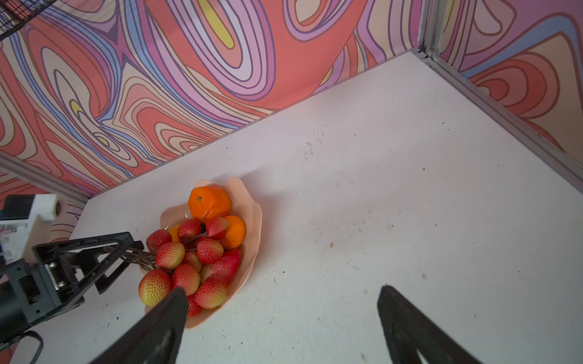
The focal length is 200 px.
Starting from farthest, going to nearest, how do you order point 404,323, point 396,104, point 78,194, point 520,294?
point 78,194
point 396,104
point 520,294
point 404,323

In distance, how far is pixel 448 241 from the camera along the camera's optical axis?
281 millimetres

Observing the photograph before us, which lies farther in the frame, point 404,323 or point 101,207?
point 101,207

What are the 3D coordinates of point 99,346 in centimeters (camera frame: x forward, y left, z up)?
(40.6, 36.2, -31.0)

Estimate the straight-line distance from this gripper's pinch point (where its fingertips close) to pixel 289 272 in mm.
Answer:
264

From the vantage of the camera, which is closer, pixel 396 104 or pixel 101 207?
pixel 396 104

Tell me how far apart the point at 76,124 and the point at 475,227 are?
0.920 m

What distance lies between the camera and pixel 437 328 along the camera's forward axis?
0.218 feet

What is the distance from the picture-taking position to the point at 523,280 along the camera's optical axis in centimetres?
23.6

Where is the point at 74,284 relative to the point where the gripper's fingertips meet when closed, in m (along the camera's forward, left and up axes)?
(0.117, 0.213, -0.051)

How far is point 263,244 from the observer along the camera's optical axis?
0.384 m

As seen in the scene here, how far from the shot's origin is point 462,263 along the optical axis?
10.39 inches

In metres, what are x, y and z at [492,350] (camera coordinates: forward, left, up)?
(0.219, -0.228, -0.170)

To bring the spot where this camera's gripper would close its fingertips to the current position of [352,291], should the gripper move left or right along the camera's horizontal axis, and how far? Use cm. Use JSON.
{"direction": "right", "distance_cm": 10.4}

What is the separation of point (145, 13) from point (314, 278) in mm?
589

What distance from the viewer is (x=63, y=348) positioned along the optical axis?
0.437 metres

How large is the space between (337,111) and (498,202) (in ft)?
1.066

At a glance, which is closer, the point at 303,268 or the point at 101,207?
the point at 303,268

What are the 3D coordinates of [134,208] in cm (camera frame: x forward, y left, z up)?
(60.2, 43.3, -7.7)

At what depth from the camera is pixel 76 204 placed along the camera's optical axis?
2.458 feet

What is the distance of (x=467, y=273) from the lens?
258mm

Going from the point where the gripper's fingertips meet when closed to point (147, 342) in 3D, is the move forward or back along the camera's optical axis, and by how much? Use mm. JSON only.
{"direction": "back", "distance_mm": 27}

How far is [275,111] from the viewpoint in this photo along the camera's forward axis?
2.018 feet

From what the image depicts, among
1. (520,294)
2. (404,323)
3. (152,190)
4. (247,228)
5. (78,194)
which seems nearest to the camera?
(404,323)

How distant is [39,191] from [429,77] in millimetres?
1163

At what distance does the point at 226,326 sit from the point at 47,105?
0.691 meters
